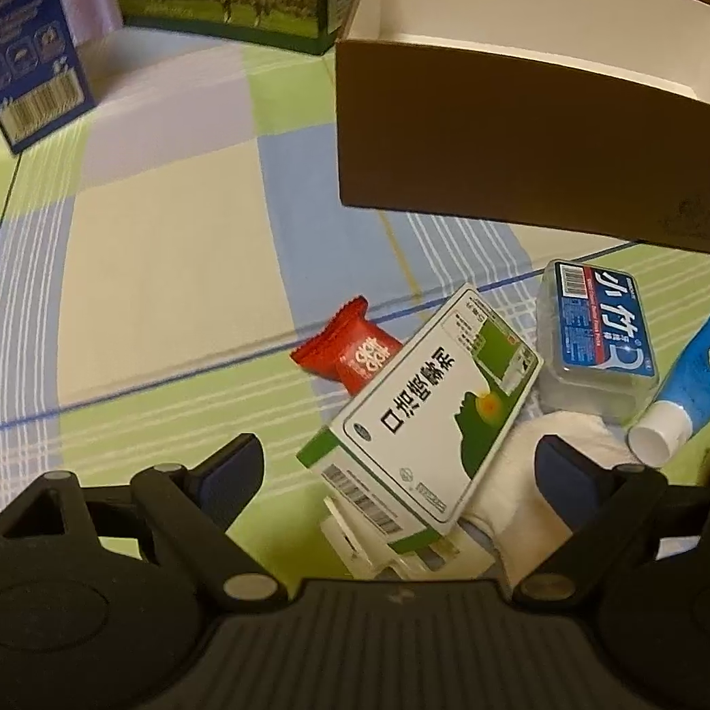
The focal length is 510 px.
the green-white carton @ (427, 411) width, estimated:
51 millimetres
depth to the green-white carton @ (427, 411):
176 millimetres
